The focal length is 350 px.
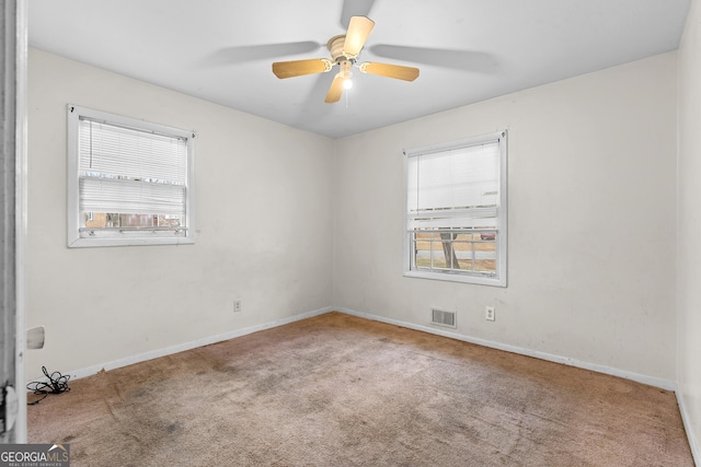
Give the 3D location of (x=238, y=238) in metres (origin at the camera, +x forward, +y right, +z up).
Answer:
(3.80, -1.22, -0.06)

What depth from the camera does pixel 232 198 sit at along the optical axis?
3.75 m

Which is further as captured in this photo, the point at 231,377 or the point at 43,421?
the point at 231,377

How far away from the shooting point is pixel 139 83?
3.05 metres

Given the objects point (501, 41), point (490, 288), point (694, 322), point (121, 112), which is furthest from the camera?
point (490, 288)

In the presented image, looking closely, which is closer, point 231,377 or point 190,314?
point 231,377

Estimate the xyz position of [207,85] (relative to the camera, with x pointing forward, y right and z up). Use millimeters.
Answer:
(3145, -1287, 1332)

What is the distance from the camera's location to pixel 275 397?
8.00ft

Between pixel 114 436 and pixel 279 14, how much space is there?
2661 mm

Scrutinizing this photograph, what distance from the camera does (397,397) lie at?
2.45 m

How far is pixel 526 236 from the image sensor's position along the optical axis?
10.7 feet

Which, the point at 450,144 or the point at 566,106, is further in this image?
the point at 450,144

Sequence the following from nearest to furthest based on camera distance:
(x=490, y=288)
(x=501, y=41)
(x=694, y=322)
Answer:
(x=694, y=322)
(x=501, y=41)
(x=490, y=288)

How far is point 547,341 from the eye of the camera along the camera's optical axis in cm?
312

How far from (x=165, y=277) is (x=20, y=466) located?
286cm

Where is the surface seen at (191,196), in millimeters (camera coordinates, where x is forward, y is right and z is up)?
(3396, -1550, 362)

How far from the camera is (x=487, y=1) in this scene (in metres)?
2.03

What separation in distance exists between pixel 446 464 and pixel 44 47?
12.3 feet

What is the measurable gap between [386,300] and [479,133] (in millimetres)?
2177

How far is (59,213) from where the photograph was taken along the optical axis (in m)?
2.65

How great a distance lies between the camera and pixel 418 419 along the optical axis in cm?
217

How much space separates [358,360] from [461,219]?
5.91 ft

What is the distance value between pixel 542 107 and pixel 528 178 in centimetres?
64
